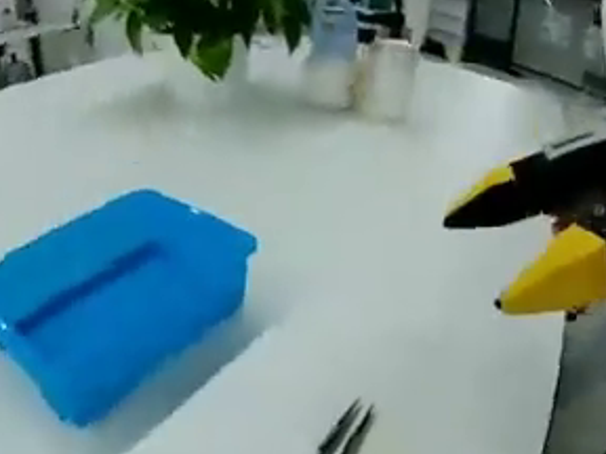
how far away is point <577, 152> from the camera in this shot
Measure in cm. Just the number. 19.5
What's the distance between point <579, 74> and point <434, 78> (cm)? Just the number. 542.9
Please identify which of point <89, 146> and point <369, 423> is nearest the camera. point <369, 423>
what is distance of point <579, 74> to the camera
Measure in cm. Just the number. 497.0
farther from camera: point <360, 173> than point <567, 398>? True or false? true
Let me know the depth of point <434, 78>. Measure in cm. Just the number. 116.1
